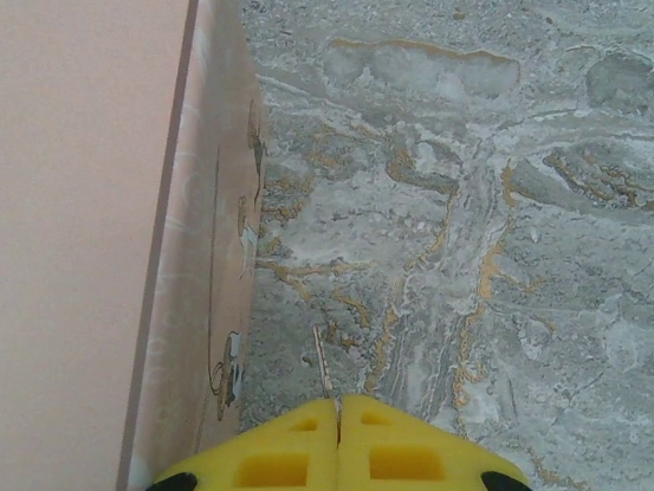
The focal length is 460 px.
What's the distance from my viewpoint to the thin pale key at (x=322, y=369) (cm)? 14.6
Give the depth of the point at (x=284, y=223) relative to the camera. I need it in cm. 15.4
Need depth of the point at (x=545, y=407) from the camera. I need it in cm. 14.4
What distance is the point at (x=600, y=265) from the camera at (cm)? 15.1
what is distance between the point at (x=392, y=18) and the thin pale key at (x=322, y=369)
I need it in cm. 12.5
